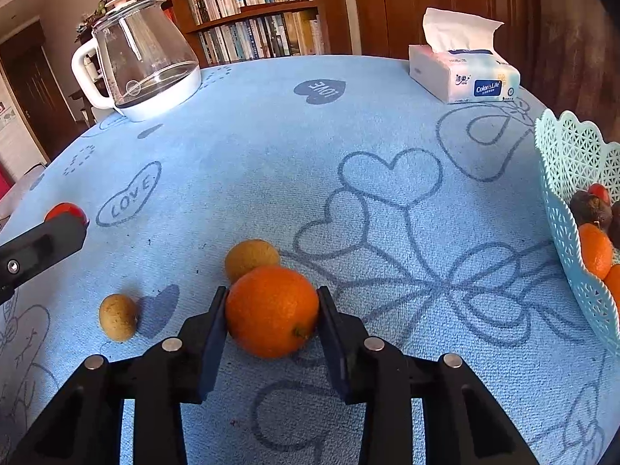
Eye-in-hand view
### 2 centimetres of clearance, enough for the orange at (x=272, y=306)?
no

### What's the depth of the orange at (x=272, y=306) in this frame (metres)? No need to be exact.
about 0.10 metres

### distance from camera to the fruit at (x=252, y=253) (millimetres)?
about 128 millimetres

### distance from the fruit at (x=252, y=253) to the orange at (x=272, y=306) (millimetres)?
about 38 millimetres

